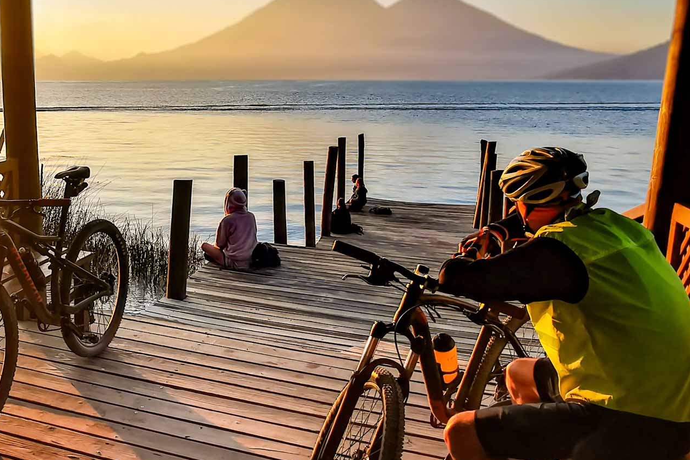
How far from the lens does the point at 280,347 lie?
4115 mm

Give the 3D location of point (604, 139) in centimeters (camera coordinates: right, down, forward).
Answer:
(1557, -548, 3937)

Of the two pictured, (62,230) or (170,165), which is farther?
(170,165)

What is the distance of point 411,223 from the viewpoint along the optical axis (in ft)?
34.4

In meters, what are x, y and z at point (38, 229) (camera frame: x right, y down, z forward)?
(-2.24, 0.00, 4.32)

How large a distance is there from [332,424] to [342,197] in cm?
977

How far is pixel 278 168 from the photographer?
2324cm

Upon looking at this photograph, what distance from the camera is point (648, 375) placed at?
1875 mm

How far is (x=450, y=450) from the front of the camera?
203 centimetres

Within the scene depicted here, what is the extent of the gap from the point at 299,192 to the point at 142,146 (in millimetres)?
13252

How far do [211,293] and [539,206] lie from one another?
150 inches

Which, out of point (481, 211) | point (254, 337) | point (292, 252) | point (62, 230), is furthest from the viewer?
point (481, 211)

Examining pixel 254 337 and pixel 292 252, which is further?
pixel 292 252

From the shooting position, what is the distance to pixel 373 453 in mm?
2228

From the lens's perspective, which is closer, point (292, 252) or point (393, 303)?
point (393, 303)

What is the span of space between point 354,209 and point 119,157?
17.8 metres

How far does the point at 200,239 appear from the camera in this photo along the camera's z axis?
12.7 meters

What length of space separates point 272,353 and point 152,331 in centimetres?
90

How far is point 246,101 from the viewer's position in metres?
70.2

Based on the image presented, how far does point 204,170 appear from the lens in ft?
74.1

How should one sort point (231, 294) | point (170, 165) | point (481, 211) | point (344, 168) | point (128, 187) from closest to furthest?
point (231, 294), point (481, 211), point (344, 168), point (128, 187), point (170, 165)

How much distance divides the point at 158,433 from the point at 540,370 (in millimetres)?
1747

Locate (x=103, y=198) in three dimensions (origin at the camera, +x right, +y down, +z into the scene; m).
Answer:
(-7.20, -0.93, 17.85)
